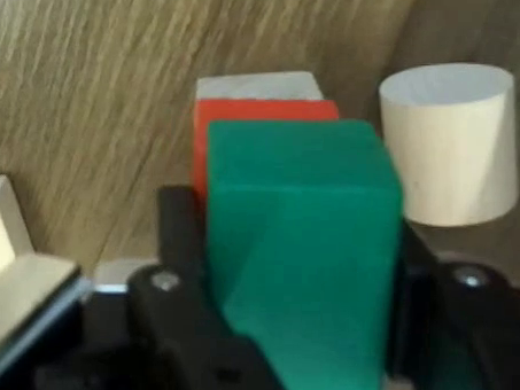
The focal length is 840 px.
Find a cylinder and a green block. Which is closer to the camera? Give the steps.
Cylinder: at (444, 101), depth ≈ 19.1 cm
Green block: at (302, 176), depth ≈ 13.9 cm
Comparison: 13.9 < 19.1
Answer: green block
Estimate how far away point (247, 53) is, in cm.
21.7
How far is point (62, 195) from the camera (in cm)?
23.8
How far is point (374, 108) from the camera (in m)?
0.22
